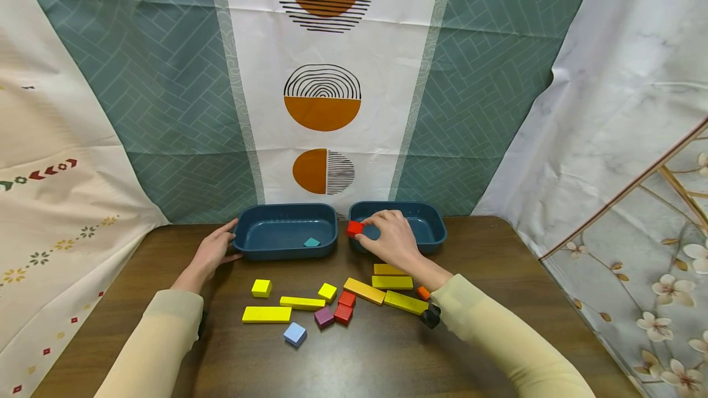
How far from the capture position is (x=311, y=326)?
0.512 metres

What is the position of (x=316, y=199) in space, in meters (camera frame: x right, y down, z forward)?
(-0.112, -0.002, 0.704)

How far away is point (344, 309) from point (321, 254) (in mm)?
163

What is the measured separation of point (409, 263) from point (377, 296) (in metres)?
0.152

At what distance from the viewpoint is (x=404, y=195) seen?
719mm

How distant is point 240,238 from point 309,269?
0.207 m

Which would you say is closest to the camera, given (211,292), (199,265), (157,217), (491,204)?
(199,265)

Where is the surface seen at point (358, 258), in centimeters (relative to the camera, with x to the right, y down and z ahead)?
(0.2, 16.2, 64.2)

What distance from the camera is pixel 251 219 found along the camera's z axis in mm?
701

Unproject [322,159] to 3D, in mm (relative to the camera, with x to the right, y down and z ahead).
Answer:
(-83, -105, 619)

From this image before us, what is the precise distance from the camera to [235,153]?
569 mm

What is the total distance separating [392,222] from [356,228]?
0.267 ft

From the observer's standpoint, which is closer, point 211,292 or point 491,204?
point 211,292

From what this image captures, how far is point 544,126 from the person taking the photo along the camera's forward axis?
0.625 m

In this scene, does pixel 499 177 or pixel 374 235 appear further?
pixel 499 177

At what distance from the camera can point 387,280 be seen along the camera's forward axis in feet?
1.917

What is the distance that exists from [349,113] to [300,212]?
0.342m

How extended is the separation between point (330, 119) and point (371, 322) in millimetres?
472

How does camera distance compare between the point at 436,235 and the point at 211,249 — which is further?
the point at 436,235

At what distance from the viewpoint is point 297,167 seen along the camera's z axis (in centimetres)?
63.4

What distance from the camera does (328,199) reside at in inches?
27.86

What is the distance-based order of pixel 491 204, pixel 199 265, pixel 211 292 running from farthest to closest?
pixel 491 204
pixel 211 292
pixel 199 265

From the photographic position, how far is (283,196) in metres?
0.686
